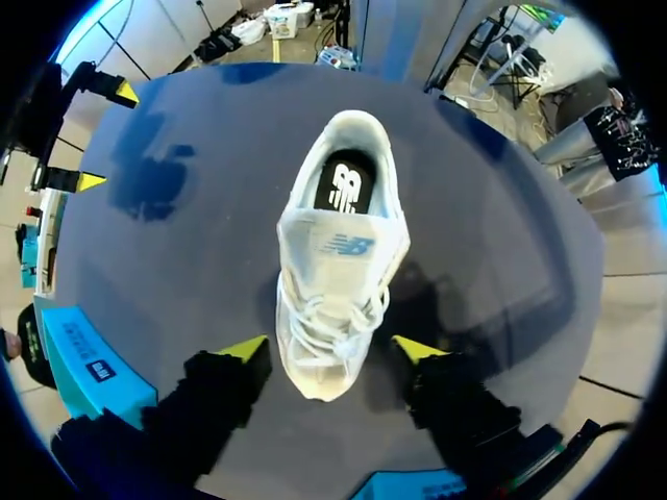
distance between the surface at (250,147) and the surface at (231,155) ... 3.0cm
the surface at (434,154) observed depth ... 26.9cm
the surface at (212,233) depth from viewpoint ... 26.4cm
